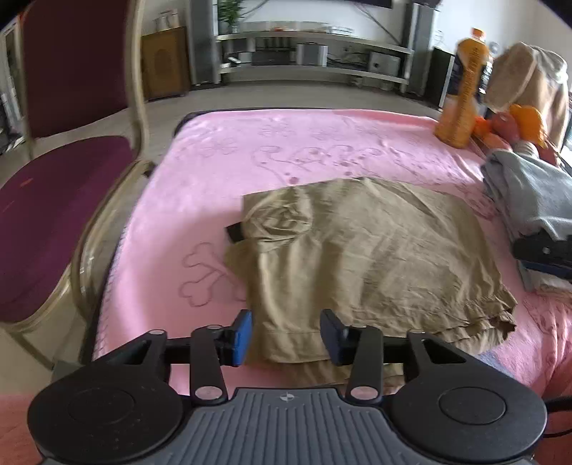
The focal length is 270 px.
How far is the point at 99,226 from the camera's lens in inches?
10.97

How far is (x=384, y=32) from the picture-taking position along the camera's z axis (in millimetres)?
1607

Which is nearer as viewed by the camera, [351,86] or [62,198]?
[62,198]

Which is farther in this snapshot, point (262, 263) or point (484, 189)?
point (484, 189)

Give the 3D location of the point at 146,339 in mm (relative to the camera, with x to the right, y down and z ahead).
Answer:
(-52, 32, 84)

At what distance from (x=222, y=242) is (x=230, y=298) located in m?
0.07

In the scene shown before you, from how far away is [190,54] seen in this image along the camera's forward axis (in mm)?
1598

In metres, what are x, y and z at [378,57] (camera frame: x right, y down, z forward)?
(0.741, -1.619, 1.683)

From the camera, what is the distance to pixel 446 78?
1563 millimetres

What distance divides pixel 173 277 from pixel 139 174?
24.7 cm

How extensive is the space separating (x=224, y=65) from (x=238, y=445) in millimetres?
2358

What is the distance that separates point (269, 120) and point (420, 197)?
1.138 ft

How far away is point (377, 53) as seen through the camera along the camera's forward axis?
1662mm

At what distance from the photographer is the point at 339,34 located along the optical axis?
1.59m

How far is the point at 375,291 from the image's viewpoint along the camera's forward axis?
19.5 cm

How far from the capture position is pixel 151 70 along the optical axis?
60.76 inches

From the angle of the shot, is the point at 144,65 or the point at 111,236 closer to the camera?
the point at 111,236
